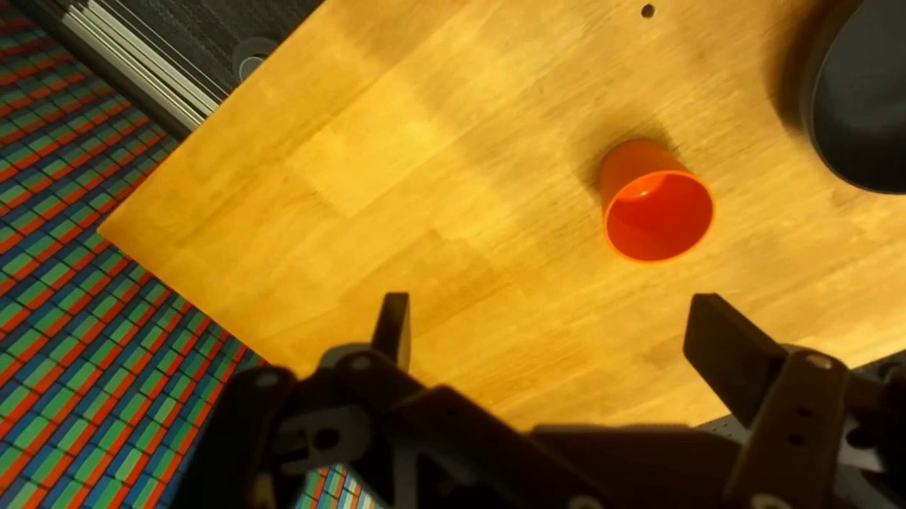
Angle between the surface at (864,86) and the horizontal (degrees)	6
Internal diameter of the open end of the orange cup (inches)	2.8
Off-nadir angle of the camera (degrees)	34
